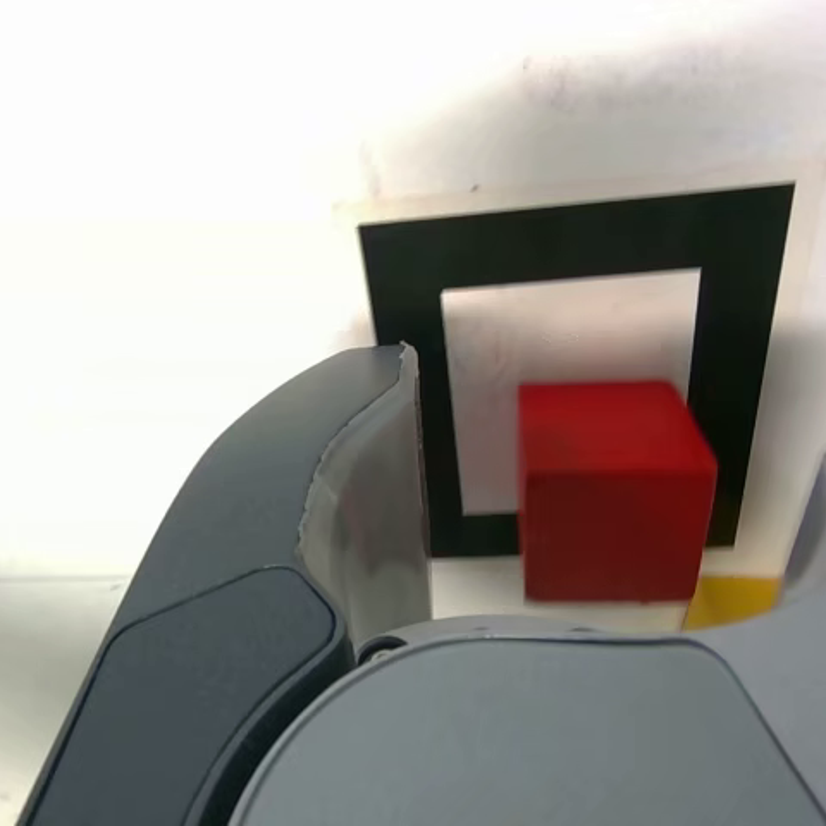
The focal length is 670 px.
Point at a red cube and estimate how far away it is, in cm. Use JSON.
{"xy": [615, 487], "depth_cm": 14.3}
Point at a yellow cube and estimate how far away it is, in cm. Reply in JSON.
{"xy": [733, 601], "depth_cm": 20.4}
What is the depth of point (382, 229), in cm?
15.7
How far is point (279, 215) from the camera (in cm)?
15.8
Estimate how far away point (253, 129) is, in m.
0.148
